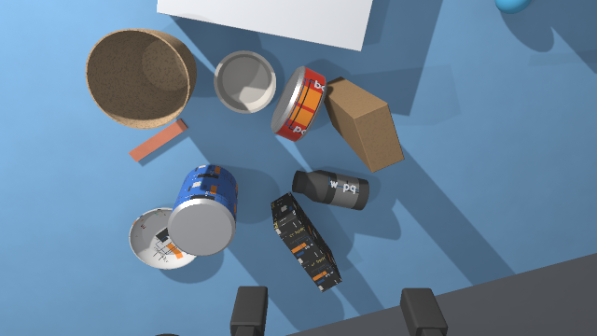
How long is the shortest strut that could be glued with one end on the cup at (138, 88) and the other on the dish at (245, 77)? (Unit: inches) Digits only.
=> 0.8
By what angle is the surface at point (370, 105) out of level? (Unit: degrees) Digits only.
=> 89
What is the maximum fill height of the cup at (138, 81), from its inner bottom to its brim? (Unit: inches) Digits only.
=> 5.1
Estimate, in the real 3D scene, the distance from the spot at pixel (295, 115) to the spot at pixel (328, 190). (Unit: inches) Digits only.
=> 5.1
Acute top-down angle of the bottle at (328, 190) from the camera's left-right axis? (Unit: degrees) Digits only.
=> 16
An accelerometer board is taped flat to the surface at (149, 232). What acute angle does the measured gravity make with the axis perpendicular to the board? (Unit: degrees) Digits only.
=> 0
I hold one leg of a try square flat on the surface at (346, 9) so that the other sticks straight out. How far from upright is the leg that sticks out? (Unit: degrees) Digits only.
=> 0
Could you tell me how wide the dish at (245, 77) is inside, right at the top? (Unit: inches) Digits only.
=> 2.6
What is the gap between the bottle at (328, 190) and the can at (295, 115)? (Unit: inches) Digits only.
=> 2.1
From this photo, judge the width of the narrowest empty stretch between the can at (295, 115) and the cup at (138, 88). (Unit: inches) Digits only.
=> 3.8
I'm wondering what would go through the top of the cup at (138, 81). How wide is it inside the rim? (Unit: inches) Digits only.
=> 3.3
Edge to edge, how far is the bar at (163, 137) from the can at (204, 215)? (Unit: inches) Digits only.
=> 1.9
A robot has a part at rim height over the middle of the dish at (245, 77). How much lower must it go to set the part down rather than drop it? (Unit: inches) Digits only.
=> 0.7
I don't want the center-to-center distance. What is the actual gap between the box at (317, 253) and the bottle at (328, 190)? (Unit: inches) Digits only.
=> 0.4
